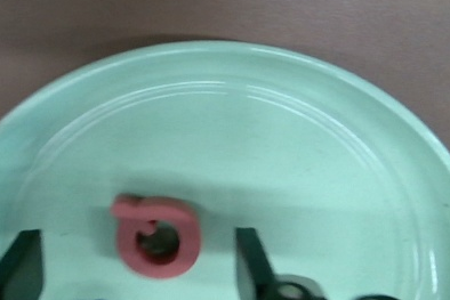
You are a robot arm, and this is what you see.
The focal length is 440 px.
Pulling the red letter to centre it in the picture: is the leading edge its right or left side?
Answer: right
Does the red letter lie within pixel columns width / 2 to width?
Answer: no
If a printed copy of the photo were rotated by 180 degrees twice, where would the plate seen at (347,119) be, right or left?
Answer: right
